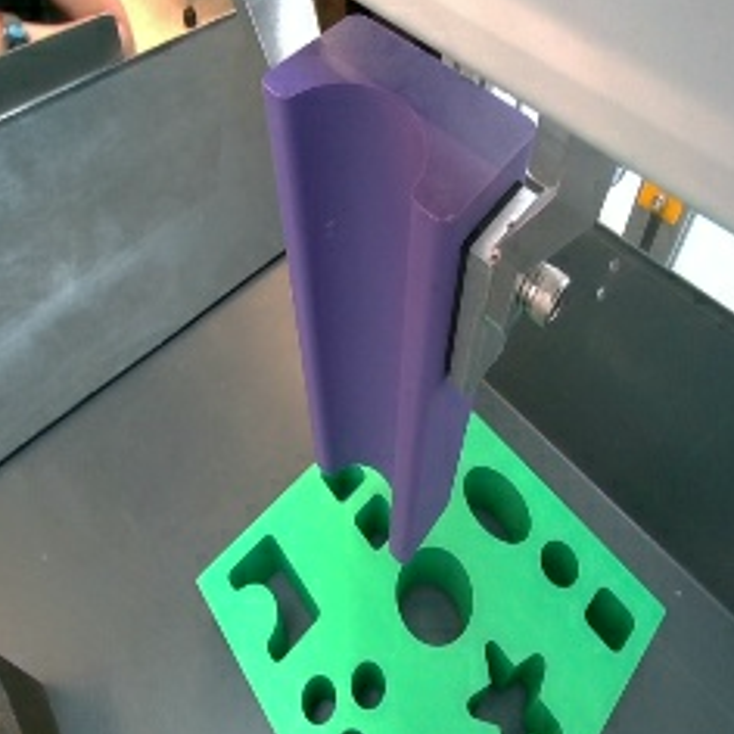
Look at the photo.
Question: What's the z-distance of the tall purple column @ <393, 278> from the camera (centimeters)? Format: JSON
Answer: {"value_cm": 14.9}

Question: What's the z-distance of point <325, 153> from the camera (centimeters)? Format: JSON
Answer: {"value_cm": 13.0}

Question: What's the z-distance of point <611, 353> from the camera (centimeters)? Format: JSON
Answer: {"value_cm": 36.7}

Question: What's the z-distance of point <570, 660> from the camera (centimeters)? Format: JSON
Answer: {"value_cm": 30.2}

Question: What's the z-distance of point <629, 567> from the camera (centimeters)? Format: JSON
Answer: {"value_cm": 38.2}

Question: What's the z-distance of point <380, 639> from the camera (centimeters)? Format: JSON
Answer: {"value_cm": 31.0}

